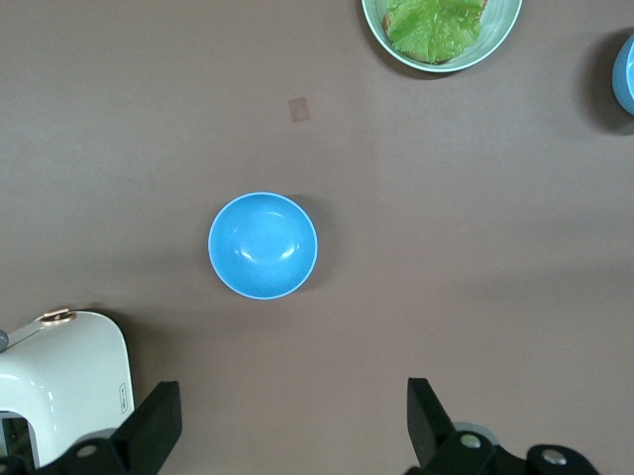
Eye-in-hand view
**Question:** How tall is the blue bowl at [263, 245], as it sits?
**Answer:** 4.7 cm

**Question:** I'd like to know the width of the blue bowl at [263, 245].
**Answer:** 13.6 cm

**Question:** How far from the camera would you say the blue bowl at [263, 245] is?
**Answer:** 51.6 cm

